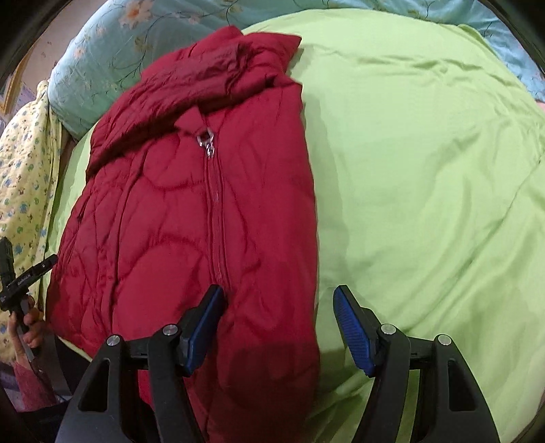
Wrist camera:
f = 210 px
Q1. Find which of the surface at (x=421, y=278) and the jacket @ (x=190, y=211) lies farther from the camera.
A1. the jacket @ (x=190, y=211)

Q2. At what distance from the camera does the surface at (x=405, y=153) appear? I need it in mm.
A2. approximately 141 mm

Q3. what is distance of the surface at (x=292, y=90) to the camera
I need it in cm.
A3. approximately 17.9 cm

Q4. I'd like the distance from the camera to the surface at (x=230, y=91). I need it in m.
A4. approximately 0.206 m

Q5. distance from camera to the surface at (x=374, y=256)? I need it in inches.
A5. approximately 4.8 in

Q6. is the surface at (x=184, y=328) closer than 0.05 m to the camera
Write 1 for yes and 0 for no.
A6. 0

